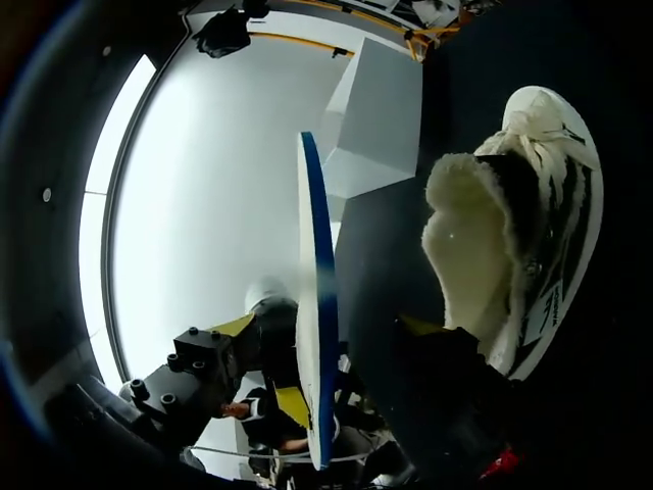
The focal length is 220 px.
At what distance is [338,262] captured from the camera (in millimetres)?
656

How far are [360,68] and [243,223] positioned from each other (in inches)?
52.63

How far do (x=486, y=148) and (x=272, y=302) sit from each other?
0.30 meters

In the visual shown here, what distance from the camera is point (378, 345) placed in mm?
329

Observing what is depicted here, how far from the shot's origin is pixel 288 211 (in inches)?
58.63

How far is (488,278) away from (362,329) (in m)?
0.32

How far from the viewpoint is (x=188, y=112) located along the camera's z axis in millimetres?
1246

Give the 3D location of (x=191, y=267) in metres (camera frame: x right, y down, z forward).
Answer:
(-1.035, 0.194, 1.388)

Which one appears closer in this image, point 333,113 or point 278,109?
point 333,113

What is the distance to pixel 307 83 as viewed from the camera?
1371 mm

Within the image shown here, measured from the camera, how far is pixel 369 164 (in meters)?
0.34

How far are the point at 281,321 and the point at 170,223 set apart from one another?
62.50 inches

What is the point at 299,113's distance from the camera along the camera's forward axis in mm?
1408

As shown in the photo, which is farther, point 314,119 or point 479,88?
point 314,119

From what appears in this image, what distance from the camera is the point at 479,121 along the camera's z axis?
0.19m

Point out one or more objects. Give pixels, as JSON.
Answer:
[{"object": "insole", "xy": [316, 306]}, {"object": "shoe", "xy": [520, 245]}]

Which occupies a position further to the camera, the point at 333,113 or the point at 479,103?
the point at 333,113

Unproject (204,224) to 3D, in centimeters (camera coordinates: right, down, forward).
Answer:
(-89.8, -13.3, 138.2)
